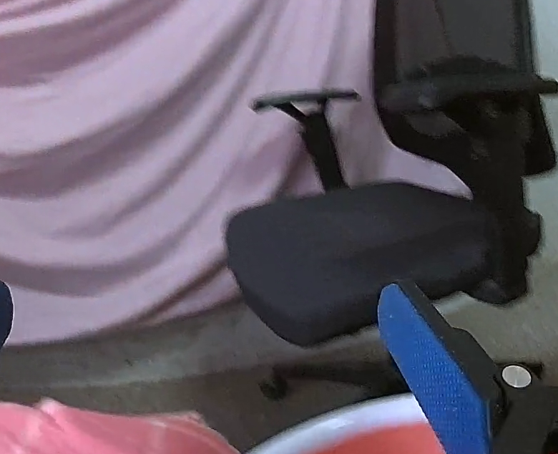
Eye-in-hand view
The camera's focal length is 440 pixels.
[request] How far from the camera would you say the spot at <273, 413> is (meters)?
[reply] 1.000 meters.
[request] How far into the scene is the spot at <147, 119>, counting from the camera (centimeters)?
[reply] 92.6 centimeters.
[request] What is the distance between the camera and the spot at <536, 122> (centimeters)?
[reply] 49.1 centimeters.
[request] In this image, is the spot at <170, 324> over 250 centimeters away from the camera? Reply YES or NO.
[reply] NO.
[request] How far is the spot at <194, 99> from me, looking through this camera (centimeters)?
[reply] 94.3 centimeters.
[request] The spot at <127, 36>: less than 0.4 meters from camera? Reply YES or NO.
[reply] NO.
